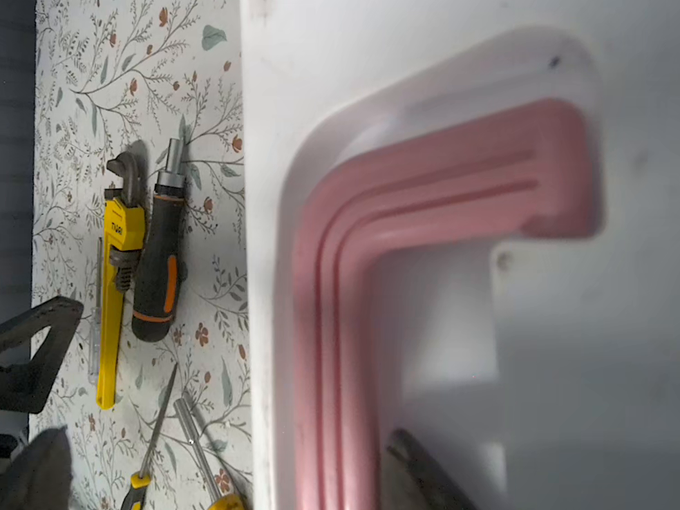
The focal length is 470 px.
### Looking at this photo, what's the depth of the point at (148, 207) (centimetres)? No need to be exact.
40cm from the camera.

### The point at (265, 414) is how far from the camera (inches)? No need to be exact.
The point at (265, 414) sits about 4in away.

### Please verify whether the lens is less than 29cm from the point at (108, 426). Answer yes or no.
no

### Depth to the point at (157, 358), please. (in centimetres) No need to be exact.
Roughly 40cm from the viewpoint.

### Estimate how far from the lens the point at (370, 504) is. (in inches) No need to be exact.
Depth: 4in.

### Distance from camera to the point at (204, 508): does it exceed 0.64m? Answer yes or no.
no

